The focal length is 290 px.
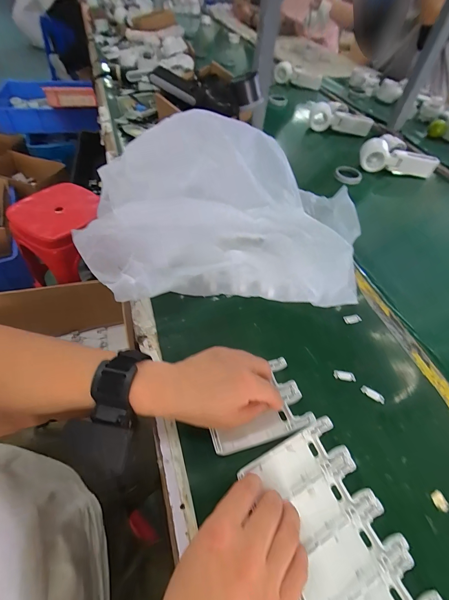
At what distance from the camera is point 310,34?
1306 mm

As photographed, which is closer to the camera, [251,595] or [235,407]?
[251,595]

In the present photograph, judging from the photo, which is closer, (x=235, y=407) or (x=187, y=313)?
(x=235, y=407)

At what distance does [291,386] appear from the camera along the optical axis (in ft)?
1.049

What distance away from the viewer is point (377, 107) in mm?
1046

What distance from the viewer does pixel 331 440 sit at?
288mm

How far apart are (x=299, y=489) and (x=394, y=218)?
0.864 meters

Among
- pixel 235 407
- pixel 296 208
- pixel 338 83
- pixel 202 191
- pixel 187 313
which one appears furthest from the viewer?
pixel 338 83

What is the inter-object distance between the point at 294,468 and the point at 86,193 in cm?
111.5

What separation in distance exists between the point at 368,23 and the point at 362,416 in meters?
1.356

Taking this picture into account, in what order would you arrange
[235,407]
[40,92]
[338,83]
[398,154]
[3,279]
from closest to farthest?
1. [235,407]
2. [398,154]
3. [338,83]
4. [3,279]
5. [40,92]

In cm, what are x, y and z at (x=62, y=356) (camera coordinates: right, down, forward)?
(-14.8, 5.1, 26.4)

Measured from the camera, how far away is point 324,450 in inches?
10.89

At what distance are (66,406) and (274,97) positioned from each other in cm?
107.2

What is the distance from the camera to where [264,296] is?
1.293 ft

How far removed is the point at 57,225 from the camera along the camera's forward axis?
3.035 ft

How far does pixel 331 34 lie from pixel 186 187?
1.826 meters

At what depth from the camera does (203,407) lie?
0.827 feet

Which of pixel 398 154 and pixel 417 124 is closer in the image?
pixel 398 154

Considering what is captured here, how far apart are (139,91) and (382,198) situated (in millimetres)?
742

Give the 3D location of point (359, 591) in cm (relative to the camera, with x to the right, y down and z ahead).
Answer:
(10.7, 23.1, 22.9)

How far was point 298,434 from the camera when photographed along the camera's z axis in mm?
282

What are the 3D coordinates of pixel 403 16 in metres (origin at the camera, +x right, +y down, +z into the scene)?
(0.751, -1.190, 1.213)
